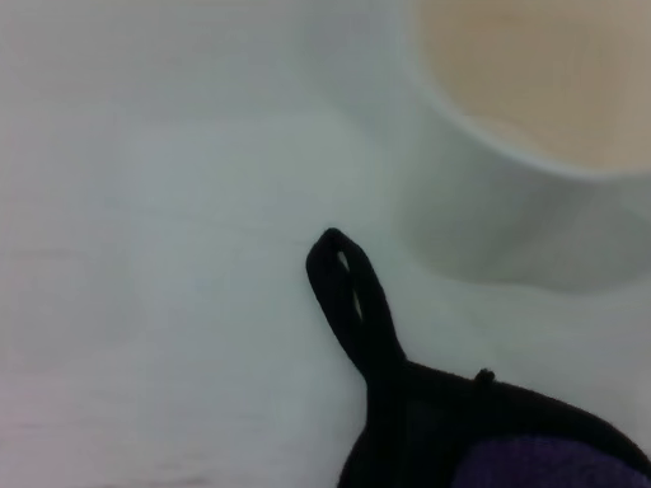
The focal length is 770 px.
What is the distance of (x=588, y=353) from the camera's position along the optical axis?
0.774 ft

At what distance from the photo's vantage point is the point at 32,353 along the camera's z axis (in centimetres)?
22.9

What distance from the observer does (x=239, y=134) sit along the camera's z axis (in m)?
0.259

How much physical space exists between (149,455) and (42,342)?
0.046 m

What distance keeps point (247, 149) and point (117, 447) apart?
0.333 ft

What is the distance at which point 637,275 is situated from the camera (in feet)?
0.809

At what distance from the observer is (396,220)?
0.250 m

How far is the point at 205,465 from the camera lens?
0.221 meters

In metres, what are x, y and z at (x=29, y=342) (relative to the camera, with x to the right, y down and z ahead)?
(-0.086, 0.029, 0.230)

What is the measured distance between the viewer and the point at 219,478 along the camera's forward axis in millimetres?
220

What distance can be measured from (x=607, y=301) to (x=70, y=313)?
16.6 centimetres

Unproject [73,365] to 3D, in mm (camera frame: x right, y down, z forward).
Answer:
(-73, 35, 229)

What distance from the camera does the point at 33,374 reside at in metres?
0.227

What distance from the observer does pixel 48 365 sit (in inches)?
8.99

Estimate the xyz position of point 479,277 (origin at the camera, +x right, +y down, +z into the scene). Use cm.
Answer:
(4.9, 1.1, 24.3)
